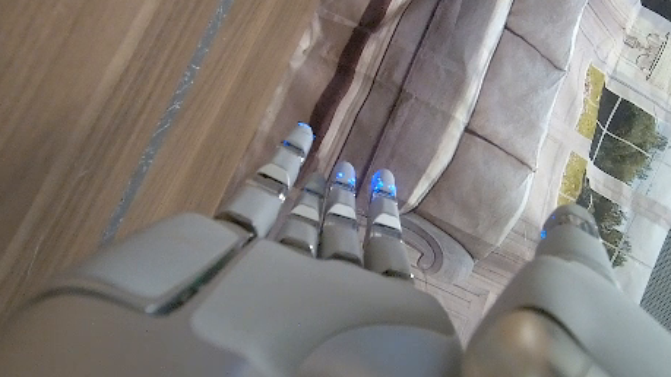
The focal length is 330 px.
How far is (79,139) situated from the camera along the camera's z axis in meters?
0.223

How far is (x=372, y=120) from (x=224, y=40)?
257mm

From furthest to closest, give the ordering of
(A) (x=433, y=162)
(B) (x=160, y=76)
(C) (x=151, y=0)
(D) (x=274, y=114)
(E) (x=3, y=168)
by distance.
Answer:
(D) (x=274, y=114) > (A) (x=433, y=162) > (B) (x=160, y=76) > (C) (x=151, y=0) > (E) (x=3, y=168)

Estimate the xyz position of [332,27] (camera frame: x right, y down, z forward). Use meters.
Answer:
(-0.002, -0.256, 0.563)

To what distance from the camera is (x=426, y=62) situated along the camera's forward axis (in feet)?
1.722

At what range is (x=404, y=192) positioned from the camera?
1.695 feet

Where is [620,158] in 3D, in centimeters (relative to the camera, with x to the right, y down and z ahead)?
(59.5, -5.8, 61.0)

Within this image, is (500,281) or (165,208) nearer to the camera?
(165,208)

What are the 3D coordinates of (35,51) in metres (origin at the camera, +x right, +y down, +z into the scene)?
(-0.139, -0.060, 0.173)

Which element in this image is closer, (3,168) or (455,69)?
(3,168)

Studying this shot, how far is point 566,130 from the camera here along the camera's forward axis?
0.548 meters

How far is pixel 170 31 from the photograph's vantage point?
0.251 metres

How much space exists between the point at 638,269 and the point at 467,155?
0.462m

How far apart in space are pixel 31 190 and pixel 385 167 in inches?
15.57

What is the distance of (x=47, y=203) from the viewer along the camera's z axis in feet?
0.735

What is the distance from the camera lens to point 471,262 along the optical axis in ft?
1.878

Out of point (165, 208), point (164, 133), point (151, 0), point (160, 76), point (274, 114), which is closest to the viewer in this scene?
point (151, 0)

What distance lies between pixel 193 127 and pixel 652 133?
0.843 m

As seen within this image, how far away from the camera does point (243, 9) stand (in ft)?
1.101

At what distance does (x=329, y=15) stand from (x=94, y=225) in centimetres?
45.4

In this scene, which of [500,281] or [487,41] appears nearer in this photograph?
[487,41]

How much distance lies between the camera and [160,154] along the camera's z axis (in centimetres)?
31.7

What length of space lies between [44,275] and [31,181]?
0.079 metres
